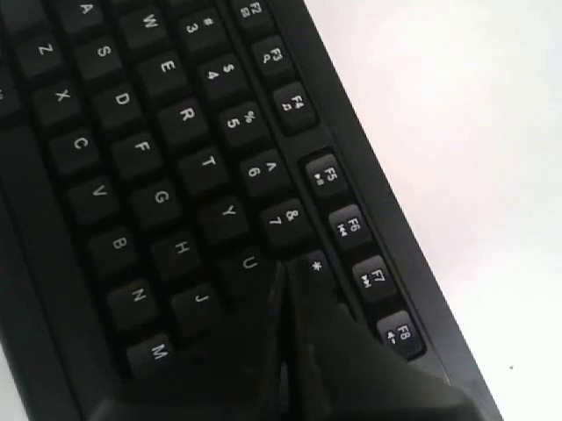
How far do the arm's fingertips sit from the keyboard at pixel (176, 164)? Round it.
About 6 cm.
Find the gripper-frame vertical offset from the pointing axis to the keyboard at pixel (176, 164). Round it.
Up: 3 cm.
